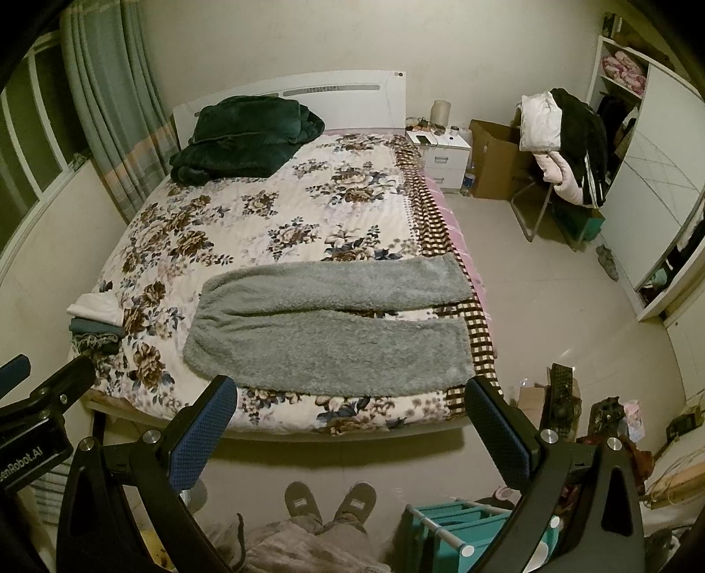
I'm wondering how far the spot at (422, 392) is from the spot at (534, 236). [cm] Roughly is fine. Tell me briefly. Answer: Estimated: 174 cm.
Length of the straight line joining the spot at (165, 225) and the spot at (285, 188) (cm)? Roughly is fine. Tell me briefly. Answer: Close to 63 cm.
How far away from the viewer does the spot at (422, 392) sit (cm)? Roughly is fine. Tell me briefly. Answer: It's 68 cm away.
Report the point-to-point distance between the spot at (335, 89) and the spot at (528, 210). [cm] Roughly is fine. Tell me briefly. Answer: roughly 176 cm
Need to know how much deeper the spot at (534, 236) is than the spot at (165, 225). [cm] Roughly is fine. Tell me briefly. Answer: 62 cm.
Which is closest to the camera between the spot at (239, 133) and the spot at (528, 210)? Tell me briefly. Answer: The spot at (239, 133) sits closer.
